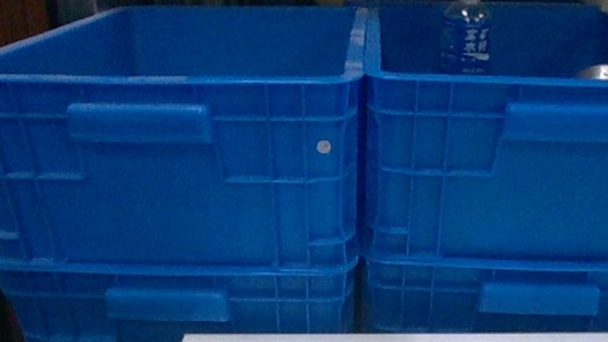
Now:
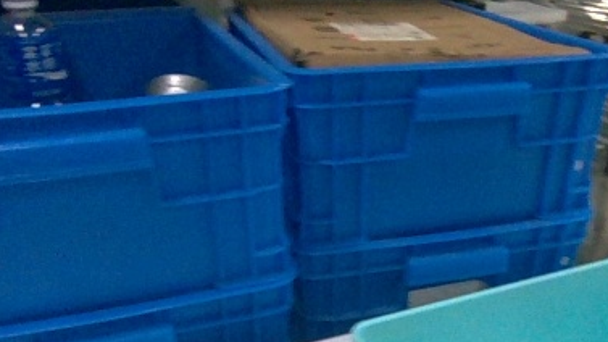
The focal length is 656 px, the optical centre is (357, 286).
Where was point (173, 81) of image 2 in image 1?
[605, 70]
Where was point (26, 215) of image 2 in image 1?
[518, 168]
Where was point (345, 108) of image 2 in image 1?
out of view
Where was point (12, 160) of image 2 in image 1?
[534, 119]
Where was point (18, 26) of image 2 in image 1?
[464, 12]
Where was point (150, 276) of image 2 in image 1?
[593, 240]
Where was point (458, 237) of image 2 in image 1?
out of view
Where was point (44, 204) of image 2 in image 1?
[535, 161]
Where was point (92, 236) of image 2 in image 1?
[561, 195]
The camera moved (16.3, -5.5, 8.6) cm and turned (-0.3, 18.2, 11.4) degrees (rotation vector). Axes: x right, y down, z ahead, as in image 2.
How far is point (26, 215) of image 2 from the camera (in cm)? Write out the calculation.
In image 1: (518, 168)
Lens distortion: small
Without the rotation = (518, 168) rotated by (0.3, -18.2, -11.4) degrees = (282, 159)
Disparity in x = 282 - 26 = 256 px
Pixels from centre = 282 - 357 = -75 px
Depth = (focal length * move right - pixels from centre * move ahead) / disparity = (656 * 16.3 - (-75) * 8.6) / 256 = (10692.8 - (-645)) / 256 = 11337.8 / 256 = 44.3 cm
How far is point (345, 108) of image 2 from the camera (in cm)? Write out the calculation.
In image 1: out of view, so can't triangulate
Estimated depth ~ 52.6 cm
